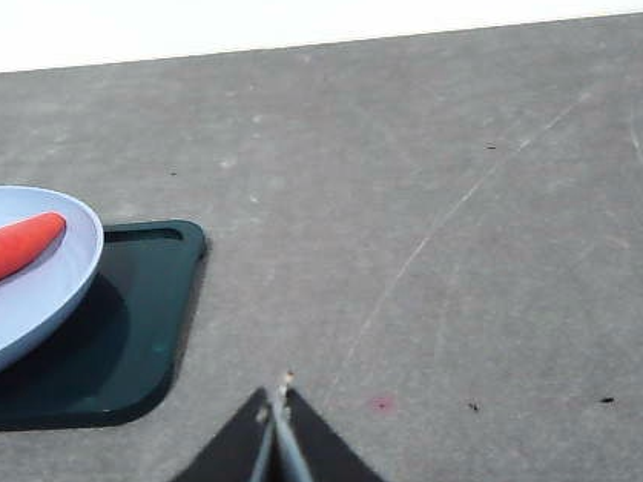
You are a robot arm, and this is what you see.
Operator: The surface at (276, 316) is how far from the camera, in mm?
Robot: I'd estimate 346 millimeters.
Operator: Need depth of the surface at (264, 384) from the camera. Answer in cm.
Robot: That's 31 centimeters.
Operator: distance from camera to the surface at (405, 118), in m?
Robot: The depth is 0.55 meters.
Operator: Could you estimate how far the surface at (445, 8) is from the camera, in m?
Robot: 0.73 meters from the camera.
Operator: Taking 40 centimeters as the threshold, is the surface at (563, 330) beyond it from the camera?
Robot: no
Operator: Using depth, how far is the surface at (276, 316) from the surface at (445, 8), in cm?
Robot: Best guess: 49 centimeters.
